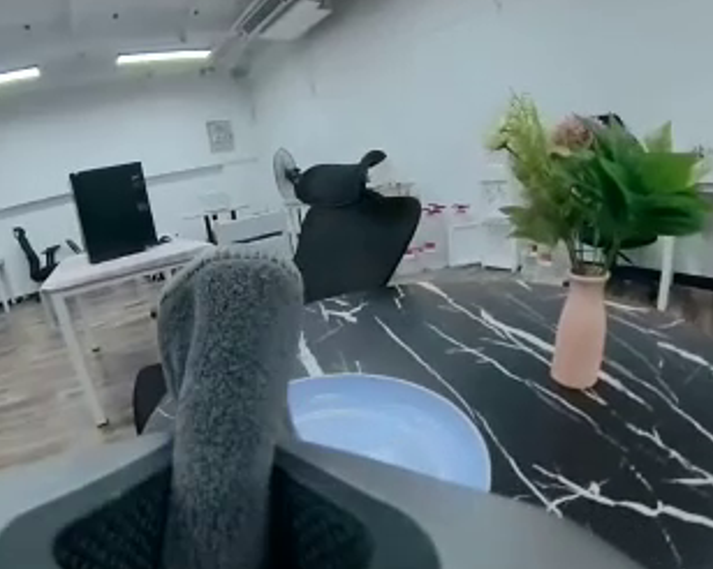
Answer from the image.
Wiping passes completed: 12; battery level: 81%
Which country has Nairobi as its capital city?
Nairobi is the capital city of Kenya.

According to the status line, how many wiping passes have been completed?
A total of 12 wiping passes have been completed.

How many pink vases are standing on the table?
One vase

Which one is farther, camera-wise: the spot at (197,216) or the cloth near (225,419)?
the spot at (197,216)

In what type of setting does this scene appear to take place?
An office-like room

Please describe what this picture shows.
The picture shows a gripper holding a grey cloth near a blue plate on a dark marble-patterned table, with a vase of greenery and flowers to the right and an office-like room behind.

